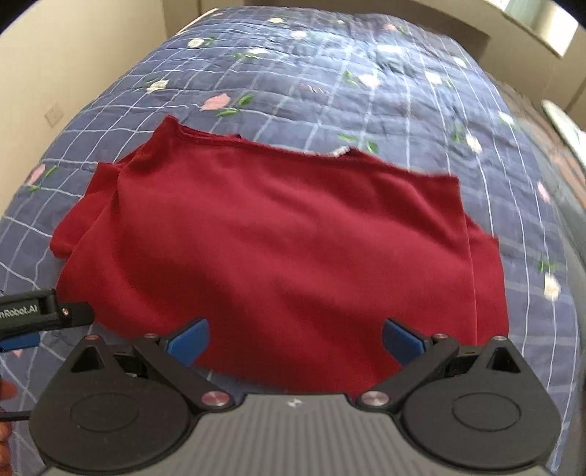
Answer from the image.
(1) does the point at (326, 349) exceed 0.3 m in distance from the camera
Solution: No
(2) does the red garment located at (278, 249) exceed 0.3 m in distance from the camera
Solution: No
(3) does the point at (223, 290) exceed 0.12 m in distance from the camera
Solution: Yes
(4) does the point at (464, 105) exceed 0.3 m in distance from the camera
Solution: Yes
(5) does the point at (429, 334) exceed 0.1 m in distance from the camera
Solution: Yes
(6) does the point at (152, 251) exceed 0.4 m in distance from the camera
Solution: No
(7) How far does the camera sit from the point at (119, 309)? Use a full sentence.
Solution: The depth of the point at (119, 309) is 0.193 m.
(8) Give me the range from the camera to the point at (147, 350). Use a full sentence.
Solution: The picture puts the point at (147, 350) at a depth of 0.075 m.
